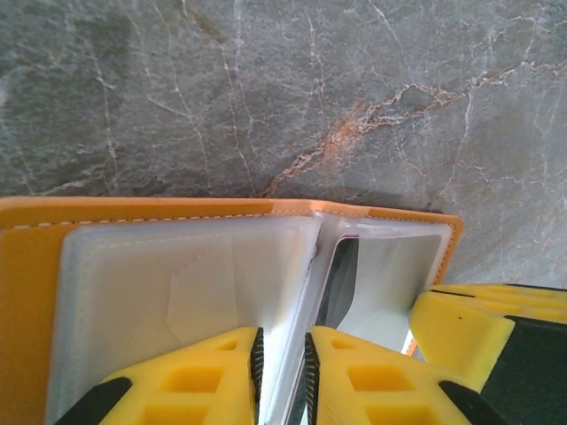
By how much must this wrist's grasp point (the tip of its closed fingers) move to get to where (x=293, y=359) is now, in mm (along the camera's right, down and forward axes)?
(3, 12, 17)

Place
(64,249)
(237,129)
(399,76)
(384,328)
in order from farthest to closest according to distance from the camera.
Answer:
(384,328)
(399,76)
(237,129)
(64,249)

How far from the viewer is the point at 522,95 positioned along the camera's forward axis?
147 millimetres

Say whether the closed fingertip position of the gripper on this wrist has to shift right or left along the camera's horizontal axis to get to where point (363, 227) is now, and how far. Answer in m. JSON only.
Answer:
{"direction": "right", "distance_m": 0.025}

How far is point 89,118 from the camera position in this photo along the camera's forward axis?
2.73 inches

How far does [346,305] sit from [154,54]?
90 millimetres

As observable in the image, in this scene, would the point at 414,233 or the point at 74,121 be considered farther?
the point at 414,233

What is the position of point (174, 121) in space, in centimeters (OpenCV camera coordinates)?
(-2.4, -2.1, 7.8)

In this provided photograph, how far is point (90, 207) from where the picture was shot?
2.61 inches

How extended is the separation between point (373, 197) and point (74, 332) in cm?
9.5

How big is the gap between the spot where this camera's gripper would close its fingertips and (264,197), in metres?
0.040

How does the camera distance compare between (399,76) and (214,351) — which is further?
(399,76)

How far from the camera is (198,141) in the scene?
82mm

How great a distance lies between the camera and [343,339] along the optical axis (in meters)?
0.081

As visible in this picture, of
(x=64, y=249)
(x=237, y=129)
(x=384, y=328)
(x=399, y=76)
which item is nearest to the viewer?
(x=64, y=249)

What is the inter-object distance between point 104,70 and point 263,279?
0.060 m

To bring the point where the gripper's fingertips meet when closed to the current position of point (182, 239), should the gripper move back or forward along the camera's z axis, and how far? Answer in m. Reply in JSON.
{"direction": "back", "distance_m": 0.018}

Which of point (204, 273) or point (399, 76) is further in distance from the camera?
point (399, 76)

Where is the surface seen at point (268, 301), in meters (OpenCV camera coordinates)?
(-0.003, 0.024, 0.097)

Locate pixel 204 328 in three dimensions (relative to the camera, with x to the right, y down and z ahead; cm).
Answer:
(-1.8, 2.8, 8.5)

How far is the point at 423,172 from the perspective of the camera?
0.428ft

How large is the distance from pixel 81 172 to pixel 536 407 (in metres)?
0.130

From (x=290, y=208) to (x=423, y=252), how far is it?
65mm

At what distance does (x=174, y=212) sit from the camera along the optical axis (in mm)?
75

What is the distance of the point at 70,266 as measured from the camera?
6.3 centimetres

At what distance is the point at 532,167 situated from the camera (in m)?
0.175

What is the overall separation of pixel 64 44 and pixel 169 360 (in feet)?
0.210
